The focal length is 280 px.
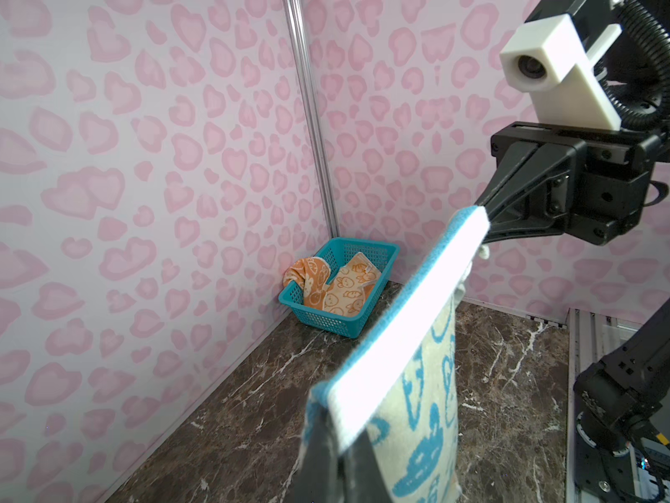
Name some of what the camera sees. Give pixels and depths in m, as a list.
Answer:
- blue basket [376, 257]: 0.972 m
- orange towel [338, 283]: 0.947 m

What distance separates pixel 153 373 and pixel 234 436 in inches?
8.79

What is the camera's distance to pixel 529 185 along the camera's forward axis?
196 mm

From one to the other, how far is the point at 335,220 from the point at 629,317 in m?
0.840

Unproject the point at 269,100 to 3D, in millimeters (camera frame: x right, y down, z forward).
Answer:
(-178, -385, 769)

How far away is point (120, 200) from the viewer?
539mm

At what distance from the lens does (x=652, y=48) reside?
17.8cm

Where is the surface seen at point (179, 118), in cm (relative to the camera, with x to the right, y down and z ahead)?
(-33.0, -26.3, 60.0)

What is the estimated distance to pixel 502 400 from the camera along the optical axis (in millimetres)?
576

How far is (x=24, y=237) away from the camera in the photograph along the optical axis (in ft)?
1.462

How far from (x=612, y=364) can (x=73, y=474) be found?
0.954 meters

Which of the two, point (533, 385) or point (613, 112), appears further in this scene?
point (533, 385)

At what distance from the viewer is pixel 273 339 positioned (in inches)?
32.61

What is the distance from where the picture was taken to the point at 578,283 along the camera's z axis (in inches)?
27.42

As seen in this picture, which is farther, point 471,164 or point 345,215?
point 345,215

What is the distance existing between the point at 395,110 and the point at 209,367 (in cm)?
80.6

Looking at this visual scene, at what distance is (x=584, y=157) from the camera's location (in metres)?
0.190

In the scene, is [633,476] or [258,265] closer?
[633,476]
